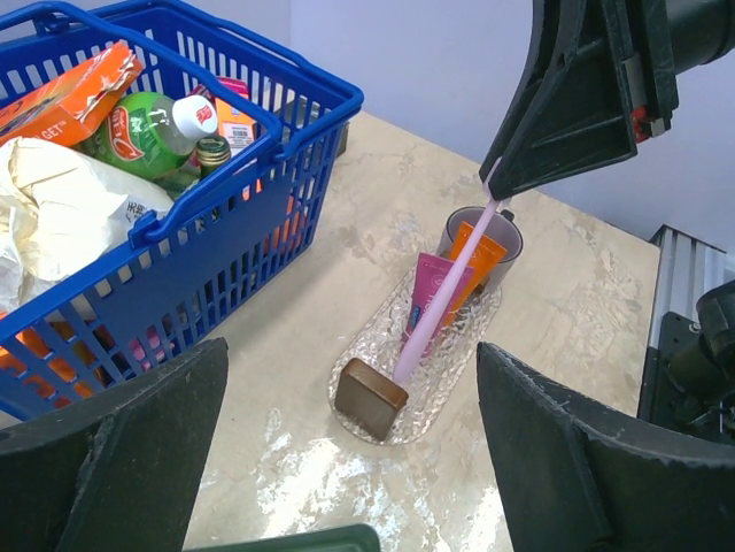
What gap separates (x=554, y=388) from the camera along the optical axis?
0.103m

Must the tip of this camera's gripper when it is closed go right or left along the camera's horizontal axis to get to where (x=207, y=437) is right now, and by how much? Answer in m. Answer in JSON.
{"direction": "left", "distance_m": 0.041}

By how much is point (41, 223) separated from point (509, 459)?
29.2cm

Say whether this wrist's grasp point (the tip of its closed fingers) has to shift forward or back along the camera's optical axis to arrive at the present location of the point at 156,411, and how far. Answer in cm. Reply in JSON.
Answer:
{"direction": "back", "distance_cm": 5.0}

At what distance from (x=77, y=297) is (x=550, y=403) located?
28.9cm

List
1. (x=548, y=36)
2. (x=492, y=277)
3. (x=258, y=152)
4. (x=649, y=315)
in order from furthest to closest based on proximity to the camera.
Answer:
(x=649, y=315)
(x=492, y=277)
(x=258, y=152)
(x=548, y=36)

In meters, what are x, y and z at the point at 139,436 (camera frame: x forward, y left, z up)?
(0.091, 0.048, -0.032)

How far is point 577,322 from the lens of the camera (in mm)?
566

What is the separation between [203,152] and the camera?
364 millimetres

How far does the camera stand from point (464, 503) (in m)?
0.406

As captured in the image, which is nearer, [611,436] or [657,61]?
[611,436]

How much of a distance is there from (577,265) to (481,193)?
17.9 centimetres

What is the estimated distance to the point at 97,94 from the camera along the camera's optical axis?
0.307m

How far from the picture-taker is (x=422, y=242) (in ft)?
2.004

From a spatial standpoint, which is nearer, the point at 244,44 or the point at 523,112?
the point at 523,112

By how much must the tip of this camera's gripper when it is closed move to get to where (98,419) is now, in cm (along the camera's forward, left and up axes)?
(-6.6, 4.3, -0.1)

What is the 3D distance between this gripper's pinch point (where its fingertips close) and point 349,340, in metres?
0.349

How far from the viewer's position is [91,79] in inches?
12.27

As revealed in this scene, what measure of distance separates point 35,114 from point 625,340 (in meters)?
0.639

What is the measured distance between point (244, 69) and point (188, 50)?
0.257ft

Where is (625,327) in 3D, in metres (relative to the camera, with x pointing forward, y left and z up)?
(0.574, -0.324, -0.061)

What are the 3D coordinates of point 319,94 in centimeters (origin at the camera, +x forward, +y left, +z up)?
(44.6, 5.5, 18.4)

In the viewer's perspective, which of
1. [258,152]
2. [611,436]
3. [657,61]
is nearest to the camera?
[611,436]

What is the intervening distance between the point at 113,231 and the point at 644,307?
2.055 ft

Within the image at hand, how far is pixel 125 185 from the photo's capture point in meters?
0.303

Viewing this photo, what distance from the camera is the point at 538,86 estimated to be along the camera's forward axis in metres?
0.266

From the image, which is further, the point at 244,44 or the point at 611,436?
the point at 244,44
